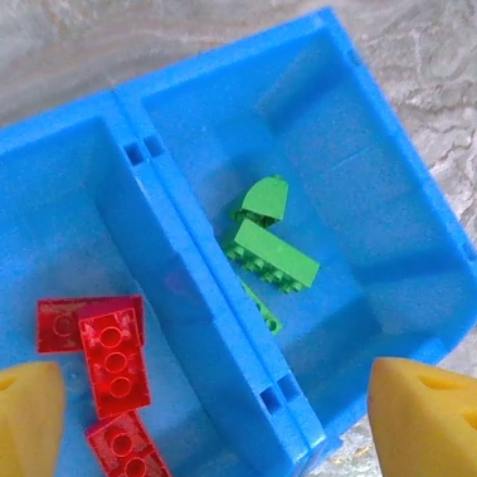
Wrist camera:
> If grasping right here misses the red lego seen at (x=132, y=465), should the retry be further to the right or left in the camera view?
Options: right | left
left
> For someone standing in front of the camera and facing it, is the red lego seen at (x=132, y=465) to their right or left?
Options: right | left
right
